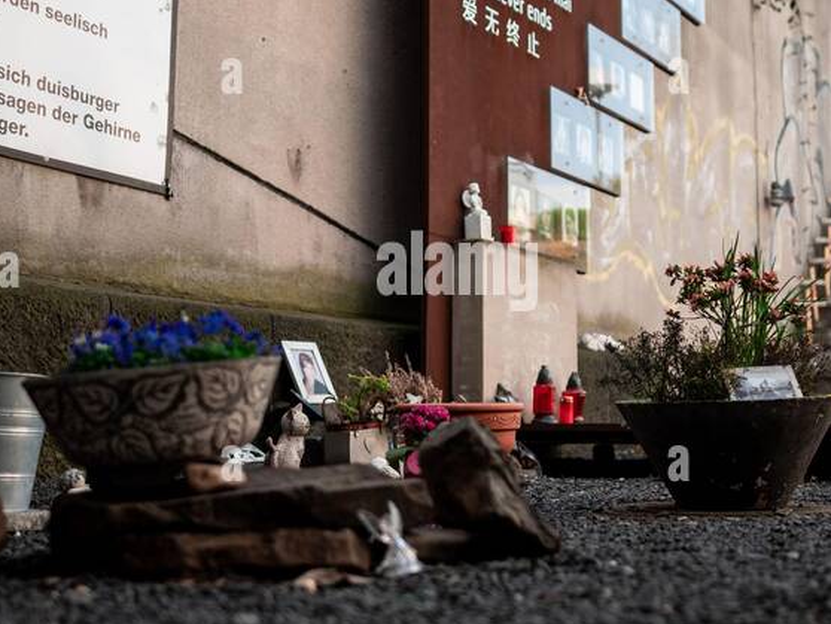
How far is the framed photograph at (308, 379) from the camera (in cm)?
540.2
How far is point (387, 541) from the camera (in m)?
2.691
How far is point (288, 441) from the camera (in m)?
4.664
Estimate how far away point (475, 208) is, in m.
6.363
